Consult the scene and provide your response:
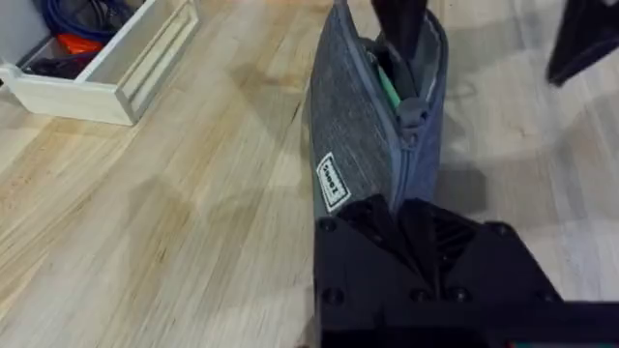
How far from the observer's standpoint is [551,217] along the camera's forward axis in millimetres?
269

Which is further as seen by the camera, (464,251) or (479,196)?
(479,196)

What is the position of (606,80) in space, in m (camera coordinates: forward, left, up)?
(0.364, -0.310, 0.100)

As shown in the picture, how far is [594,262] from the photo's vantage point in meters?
0.248

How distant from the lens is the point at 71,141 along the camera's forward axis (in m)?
0.323

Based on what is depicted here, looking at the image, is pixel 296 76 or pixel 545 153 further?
pixel 296 76

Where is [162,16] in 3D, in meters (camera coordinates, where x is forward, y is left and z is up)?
(0.400, 0.165, 0.183)

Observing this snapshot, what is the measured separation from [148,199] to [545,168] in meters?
0.331

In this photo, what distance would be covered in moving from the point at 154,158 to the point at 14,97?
0.600ft

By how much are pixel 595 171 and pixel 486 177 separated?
93 millimetres

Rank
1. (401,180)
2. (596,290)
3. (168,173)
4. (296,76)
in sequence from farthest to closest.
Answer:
(296,76) → (168,173) → (596,290) → (401,180)

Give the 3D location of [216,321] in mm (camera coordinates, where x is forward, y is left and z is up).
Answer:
(228, 59, -93)

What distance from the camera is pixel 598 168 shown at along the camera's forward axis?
0.297 m

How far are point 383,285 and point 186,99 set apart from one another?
0.307 m

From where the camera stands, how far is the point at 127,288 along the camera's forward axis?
241mm

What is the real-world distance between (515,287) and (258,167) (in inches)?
8.91

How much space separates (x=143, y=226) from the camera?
0.269 meters

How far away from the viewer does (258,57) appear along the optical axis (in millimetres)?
394

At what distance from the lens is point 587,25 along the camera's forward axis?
5.42 inches

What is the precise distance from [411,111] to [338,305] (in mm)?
134

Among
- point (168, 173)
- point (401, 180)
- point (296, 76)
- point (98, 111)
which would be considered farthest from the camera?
point (296, 76)

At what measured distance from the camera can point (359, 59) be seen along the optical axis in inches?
9.00
